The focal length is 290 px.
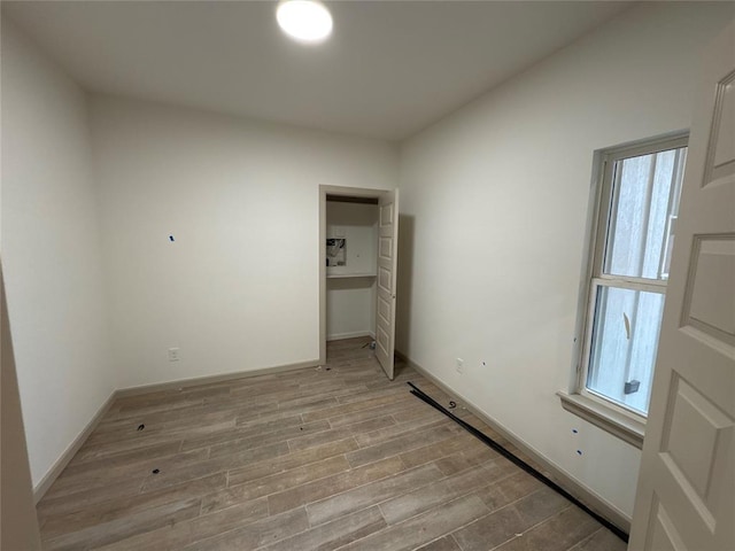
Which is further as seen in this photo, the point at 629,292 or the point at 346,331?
the point at 346,331

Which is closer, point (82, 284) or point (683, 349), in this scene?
point (683, 349)

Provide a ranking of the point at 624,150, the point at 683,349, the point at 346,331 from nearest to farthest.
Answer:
1. the point at 683,349
2. the point at 624,150
3. the point at 346,331

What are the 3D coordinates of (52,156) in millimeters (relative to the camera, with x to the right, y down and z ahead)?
(-2043, -770, 1850)

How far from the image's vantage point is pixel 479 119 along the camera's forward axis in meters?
2.32

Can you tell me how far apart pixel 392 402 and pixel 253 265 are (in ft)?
6.36

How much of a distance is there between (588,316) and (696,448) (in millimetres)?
1060

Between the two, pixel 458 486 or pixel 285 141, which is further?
pixel 285 141

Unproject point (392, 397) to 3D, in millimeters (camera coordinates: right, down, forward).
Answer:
(236, 1170, 2730)

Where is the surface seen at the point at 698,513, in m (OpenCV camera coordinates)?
(0.83, 0.60, 0.71)

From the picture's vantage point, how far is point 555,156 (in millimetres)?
1768

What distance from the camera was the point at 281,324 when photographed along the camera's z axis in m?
3.18

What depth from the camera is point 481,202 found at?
7.64ft

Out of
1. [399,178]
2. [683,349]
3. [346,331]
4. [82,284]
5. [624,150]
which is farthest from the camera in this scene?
[346,331]

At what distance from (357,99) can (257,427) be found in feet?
9.20

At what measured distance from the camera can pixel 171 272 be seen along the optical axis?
2693 mm

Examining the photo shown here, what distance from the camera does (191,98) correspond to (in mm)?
2391

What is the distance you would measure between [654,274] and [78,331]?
365 cm

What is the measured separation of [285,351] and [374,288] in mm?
1671

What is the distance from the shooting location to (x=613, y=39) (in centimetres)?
146

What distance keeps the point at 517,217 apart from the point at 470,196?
0.52m

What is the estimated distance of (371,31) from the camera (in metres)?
1.60

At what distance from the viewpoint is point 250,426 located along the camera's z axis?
2.29m
